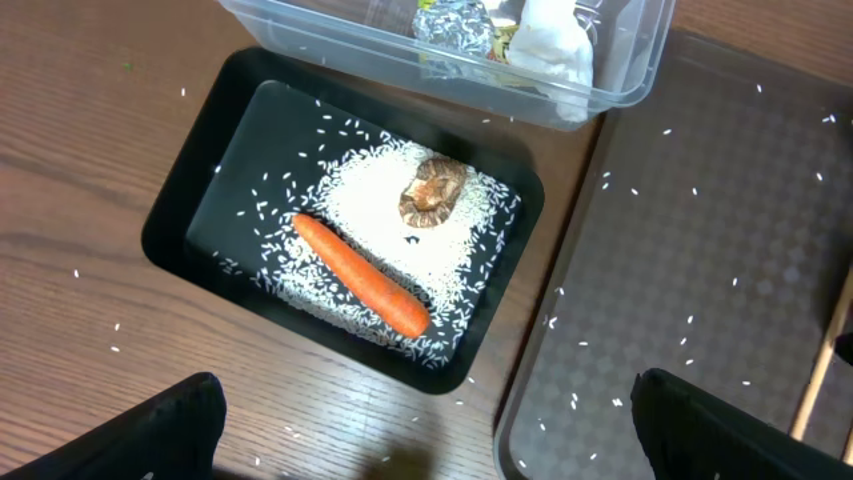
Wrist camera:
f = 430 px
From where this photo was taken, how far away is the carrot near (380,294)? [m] Roughly 0.338 meters
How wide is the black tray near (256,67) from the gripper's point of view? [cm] Roughly 28.3 centimeters
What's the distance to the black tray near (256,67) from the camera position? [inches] Roughly 14.3 inches
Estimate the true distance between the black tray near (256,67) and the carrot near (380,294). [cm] Roughly 21.7 centimeters
